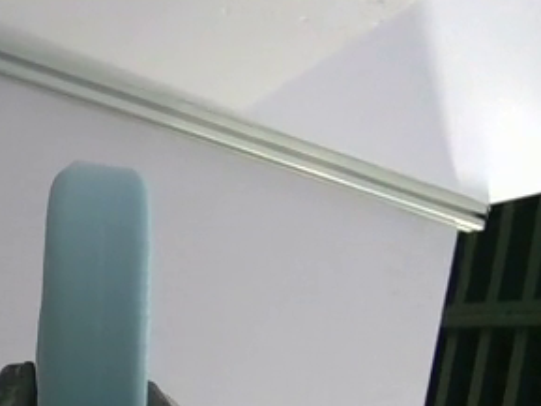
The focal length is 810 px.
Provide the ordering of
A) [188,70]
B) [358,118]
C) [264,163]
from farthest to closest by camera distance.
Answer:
1. [264,163]
2. [358,118]
3. [188,70]

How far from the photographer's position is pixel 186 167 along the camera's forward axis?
0.966 meters

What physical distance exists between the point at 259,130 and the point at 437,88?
0.211 metres

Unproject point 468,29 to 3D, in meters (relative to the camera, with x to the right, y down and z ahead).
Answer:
(0.144, -0.130, 0.678)

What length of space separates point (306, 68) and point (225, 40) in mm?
79

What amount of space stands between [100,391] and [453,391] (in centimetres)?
288.8

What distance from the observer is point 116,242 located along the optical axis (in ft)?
0.323

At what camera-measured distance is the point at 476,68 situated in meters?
0.732

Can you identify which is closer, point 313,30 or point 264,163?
point 313,30

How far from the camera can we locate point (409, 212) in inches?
43.22

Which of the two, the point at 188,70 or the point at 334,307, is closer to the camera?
the point at 188,70

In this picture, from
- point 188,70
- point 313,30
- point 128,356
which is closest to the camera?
point 128,356

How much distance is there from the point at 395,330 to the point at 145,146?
39.3cm

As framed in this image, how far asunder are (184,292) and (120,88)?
245 mm

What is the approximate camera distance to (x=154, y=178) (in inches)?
37.22

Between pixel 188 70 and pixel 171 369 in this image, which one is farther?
pixel 171 369

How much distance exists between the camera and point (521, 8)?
646 mm

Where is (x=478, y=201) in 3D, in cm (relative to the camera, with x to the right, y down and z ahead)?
(23.5, 0.1, 103.1)

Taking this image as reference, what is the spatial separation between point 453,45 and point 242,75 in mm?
194

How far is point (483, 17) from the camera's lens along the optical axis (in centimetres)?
66.0

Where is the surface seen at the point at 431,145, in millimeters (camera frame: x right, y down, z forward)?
(157, -56, 893)

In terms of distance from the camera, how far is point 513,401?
2615 millimetres

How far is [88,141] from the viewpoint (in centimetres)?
91.6
